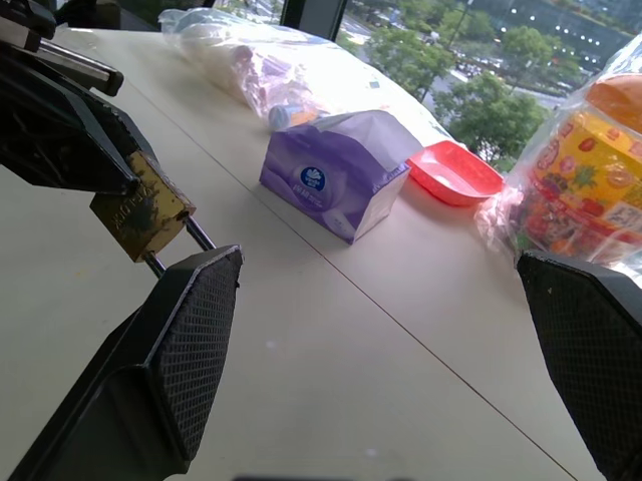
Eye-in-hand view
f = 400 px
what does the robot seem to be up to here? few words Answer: Unclear, perhaps reaching for something on the table
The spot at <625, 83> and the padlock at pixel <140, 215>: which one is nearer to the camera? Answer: The padlock at pixel <140, 215>.
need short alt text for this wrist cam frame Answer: Open gripper over a white tabletop by a window
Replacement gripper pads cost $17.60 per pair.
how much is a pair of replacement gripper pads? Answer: $17.60
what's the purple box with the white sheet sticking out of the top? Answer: A tissue box
